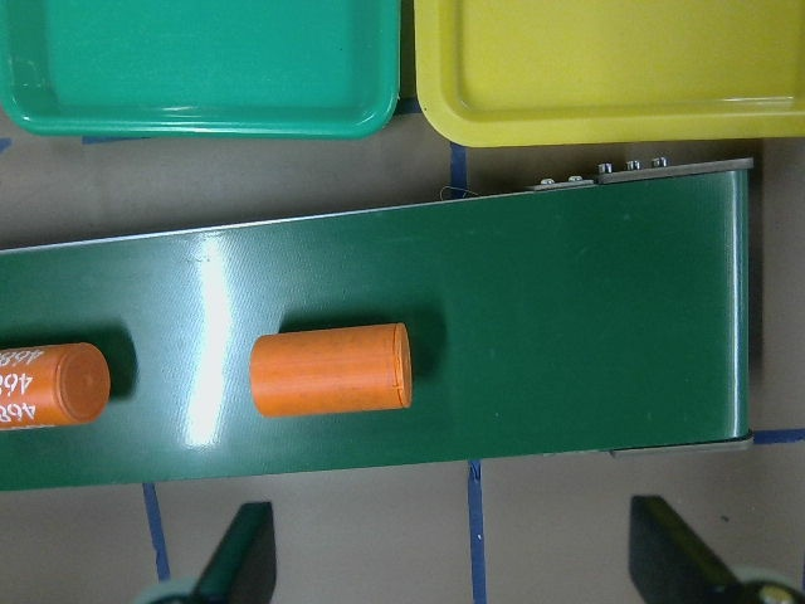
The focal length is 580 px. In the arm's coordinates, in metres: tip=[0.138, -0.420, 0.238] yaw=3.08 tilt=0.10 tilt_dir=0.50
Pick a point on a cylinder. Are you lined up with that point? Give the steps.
Cylinder: at (345, 370)
Where the gripper would land: (451, 360)
Offset right in the picture ≈ -0.055 m
Offset up in the picture ≈ 0.004 m
Picture right, in the arm's axes = (cos(yaw), sin(yaw)) = (cos(3.08), sin(3.08)) = (-0.998, 0.062)
Picture up, in the arm's axes = (-sin(yaw), cos(yaw)) = (-0.062, -0.998)
Move = offset right × picture right + offset up × picture up = -0.055 × (-0.998, 0.062) + 0.004 × (-0.062, -0.998) = (0.055, -0.007) m
Target = tip + move = (0.138, -0.420) + (0.055, -0.007) = (0.193, -0.427) m
Distance to move = √(0.055² + (-0.007)²) = 0.055 m
Lined up (within 0.02 m)? 0.055 ≥ 0.02, so no
